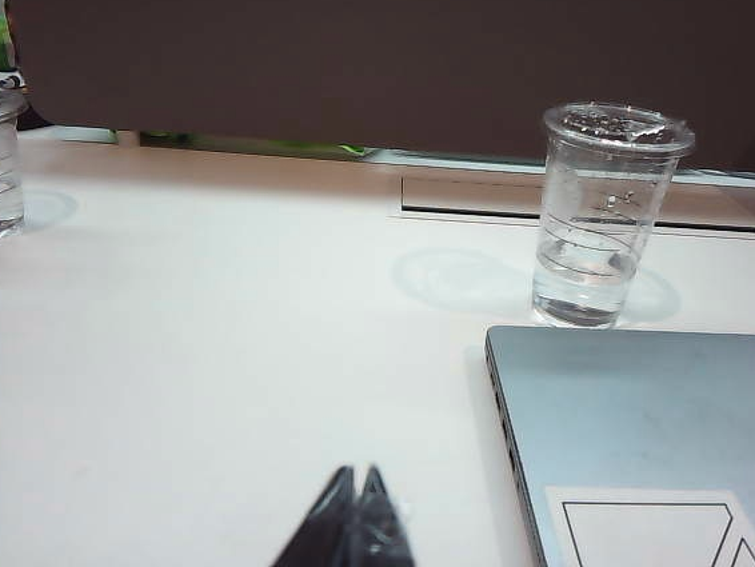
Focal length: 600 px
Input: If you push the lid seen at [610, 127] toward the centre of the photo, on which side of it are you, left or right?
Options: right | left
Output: right
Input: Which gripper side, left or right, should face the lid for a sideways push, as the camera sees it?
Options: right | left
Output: right
